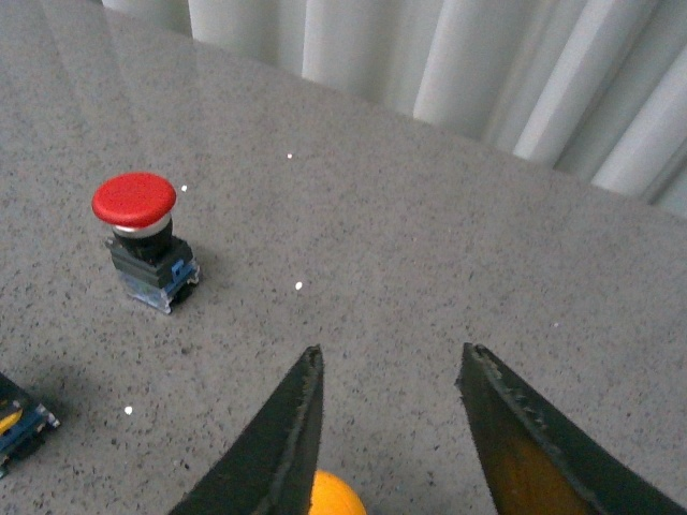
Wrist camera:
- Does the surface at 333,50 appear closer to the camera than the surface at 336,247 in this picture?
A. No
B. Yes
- A. No
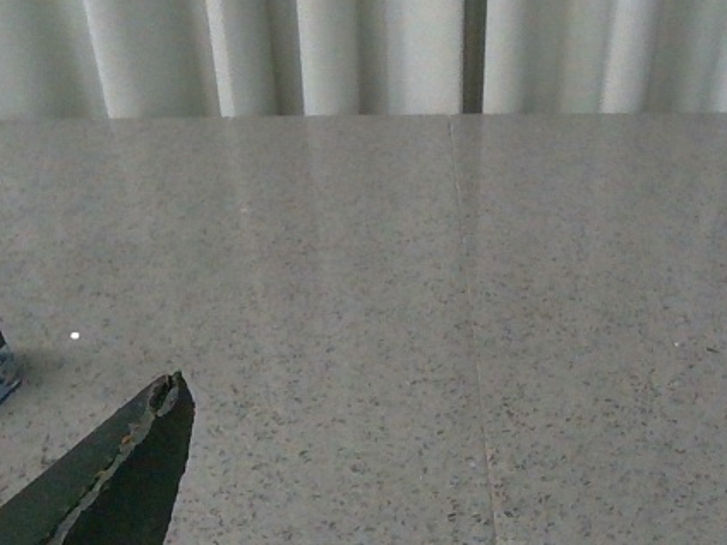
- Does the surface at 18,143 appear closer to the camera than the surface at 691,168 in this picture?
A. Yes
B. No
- B. No
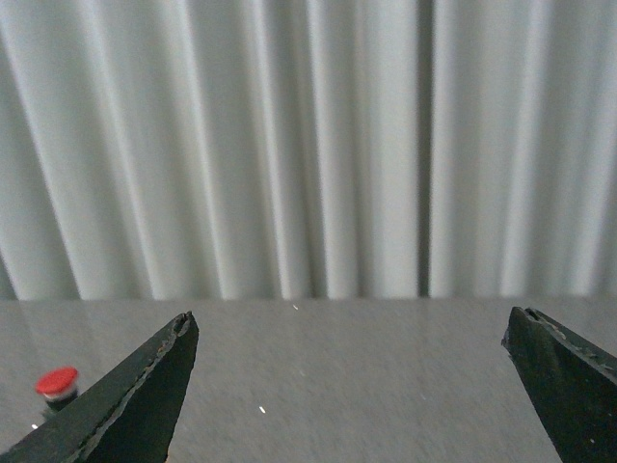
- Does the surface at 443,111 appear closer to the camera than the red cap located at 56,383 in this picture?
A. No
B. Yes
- A. No
